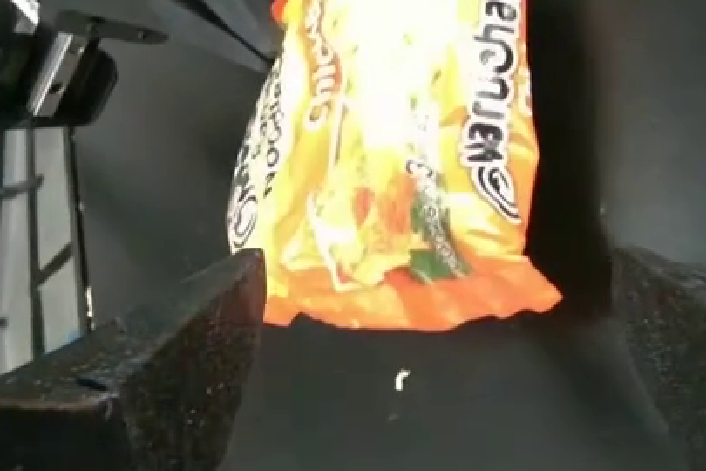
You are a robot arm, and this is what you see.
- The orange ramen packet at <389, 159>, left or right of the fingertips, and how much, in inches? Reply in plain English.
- In the left-right direction, the orange ramen packet at <389, 159> is displaced from the claw by 0.5 in left.
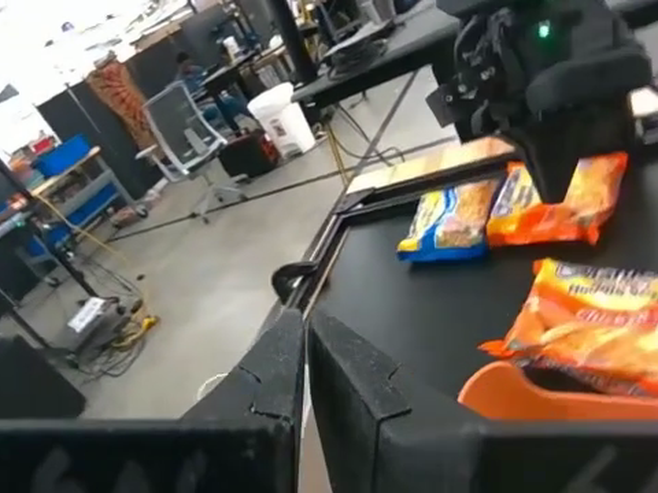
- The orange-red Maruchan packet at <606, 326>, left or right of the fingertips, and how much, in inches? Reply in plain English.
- In the left-right direction, the orange-red Maruchan packet at <606, 326> is displaced from the claw by 9.6 in right.
